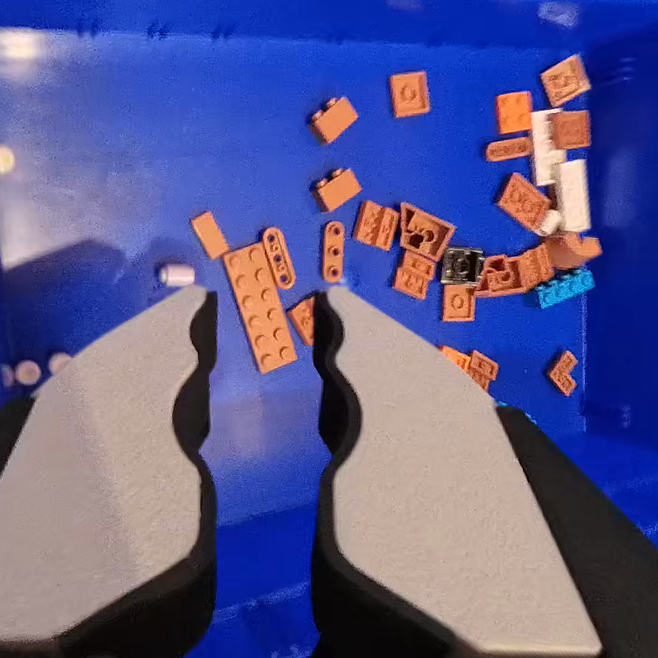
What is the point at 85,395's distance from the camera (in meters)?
0.092

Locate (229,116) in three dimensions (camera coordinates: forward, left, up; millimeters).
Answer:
(230, 38, 78)

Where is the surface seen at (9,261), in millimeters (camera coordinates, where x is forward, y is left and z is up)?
(200, 107, 22)

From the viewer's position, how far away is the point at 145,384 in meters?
0.095

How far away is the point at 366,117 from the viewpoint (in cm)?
25.7

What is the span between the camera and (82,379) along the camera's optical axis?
0.311 feet

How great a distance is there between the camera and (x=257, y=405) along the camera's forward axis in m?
0.248

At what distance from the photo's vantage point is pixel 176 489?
3.08 inches

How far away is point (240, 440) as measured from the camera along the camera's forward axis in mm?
245

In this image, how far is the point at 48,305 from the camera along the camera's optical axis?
0.207 m

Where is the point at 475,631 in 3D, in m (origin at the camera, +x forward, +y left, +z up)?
(0.066, -0.014, -0.031)

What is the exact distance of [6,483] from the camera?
0.076 m
